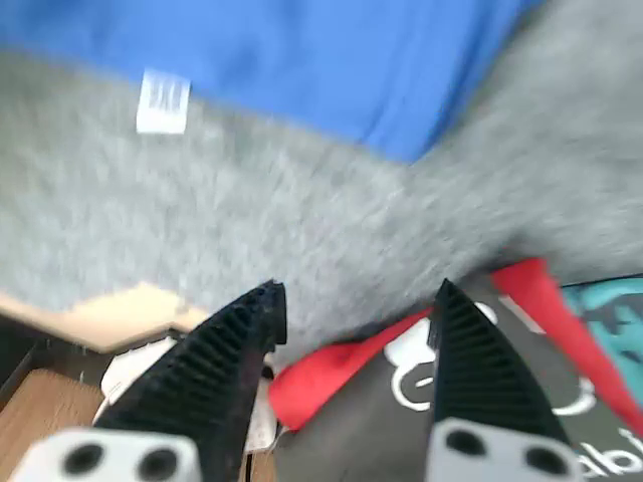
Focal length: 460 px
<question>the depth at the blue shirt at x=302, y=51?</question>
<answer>Close to 0.154 meters.</answer>
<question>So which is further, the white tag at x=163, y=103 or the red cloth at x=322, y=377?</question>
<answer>The red cloth, I'd say.</answer>
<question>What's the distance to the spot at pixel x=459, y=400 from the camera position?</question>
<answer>Looks like 0.089 meters.</answer>
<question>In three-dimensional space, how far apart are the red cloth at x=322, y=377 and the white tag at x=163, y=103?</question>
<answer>It comes to 0.137 meters.</answer>
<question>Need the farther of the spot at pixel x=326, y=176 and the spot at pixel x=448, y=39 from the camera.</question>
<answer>The spot at pixel x=326, y=176 is farther.</answer>
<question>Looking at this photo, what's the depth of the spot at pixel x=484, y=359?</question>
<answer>The depth is 0.100 meters.</answer>
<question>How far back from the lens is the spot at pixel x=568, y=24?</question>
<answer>Looks like 0.140 meters.</answer>
